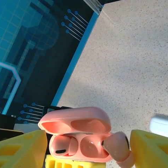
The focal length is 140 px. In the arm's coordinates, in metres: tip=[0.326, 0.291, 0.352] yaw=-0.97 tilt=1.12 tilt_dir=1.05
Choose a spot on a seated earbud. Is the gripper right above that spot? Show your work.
Seated earbud: at (61, 147)
Where the gripper would land: (95, 137)
Offset right in the image ≈ -0.026 m
Offset up in the image ≈ -0.005 m
Image right, in the arm's axes = (cos(yaw), sin(yaw)) = (cos(-0.97), sin(-0.97)) = (0.565, -0.825)
Image up, in the arm's axes = (-sin(yaw), cos(yaw)) = (0.825, 0.565)
Move = offset right × image right + offset up × image up = -0.026 × (0.565, -0.825) + (-0.005) × (0.825, 0.565) = (-0.019, 0.019) m
Goal = tip + move = (0.326, 0.291) + (-0.019, 0.019) = (0.307, 0.310) m
Length of the move = √((-0.019)² + 0.019²) = 0.027 m
Lined up (within 0.02 m)? 0.027 ≥ 0.02, so no
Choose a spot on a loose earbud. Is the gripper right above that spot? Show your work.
Loose earbud: at (117, 147)
Where the gripper would land: (95, 137)
Offset right in the image ≈ 0.018 m
Offset up in the image ≈ -0.007 m
Image right, in the arm's axes = (cos(yaw), sin(yaw)) = (cos(-0.97), sin(-0.97)) = (0.565, -0.825)
Image up, in the arm's axes = (-sin(yaw), cos(yaw)) = (0.825, 0.565)
Move = offset right × image right + offset up × image up = 0.018 × (0.565, -0.825) + (-0.007) × (0.825, 0.565) = (0.004, -0.019) m
Goal = tip + move = (0.326, 0.291) + (0.004, -0.019) = (0.330, 0.272) m
Length of the move = √(0.004² + (-0.019)²) = 0.019 m
Lined up (within 0.02 m)? 0.019 < 0.02, so yes
